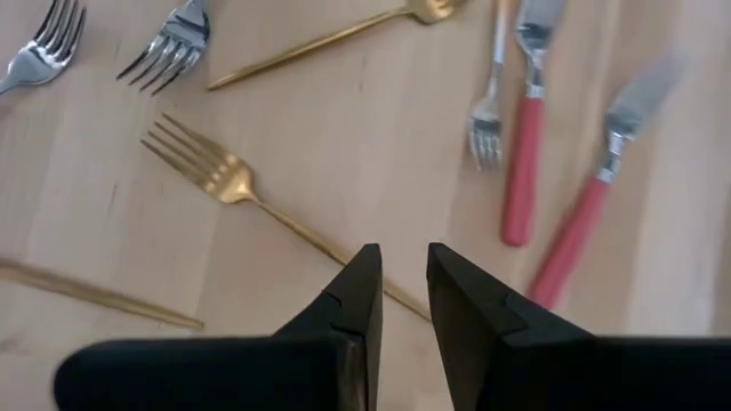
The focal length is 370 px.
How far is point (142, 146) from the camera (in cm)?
21.4
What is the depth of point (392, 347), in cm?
23.3
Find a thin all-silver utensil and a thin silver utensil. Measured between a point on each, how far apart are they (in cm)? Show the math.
Thin all-silver utensil: at (41, 61), depth ~ 20.5 cm
Thin silver utensil: at (174, 51), depth ~ 21.8 cm
Offset across the image ~ 6.8 cm
Depth offset = 21.8 - 20.5 = 1.3 cm
Straight-line distance = sqrt(offset across the image**2 + depth offset**2) = sqrt(6.8**2 + 1.3**2) = 6.9 cm
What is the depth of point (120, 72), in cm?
21.3
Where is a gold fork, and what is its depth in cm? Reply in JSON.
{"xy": [197, 155], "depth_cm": 21.8}
